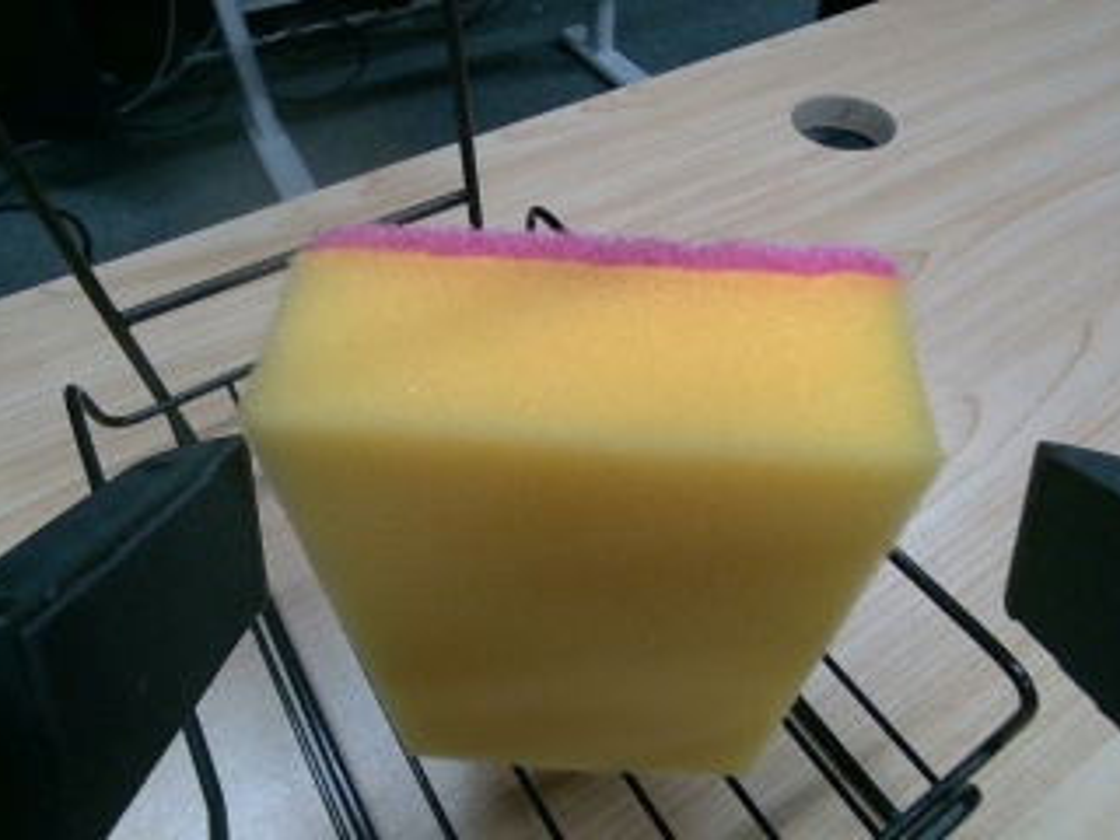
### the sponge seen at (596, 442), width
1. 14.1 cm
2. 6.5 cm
2

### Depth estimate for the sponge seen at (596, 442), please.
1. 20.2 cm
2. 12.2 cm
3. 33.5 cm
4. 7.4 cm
4

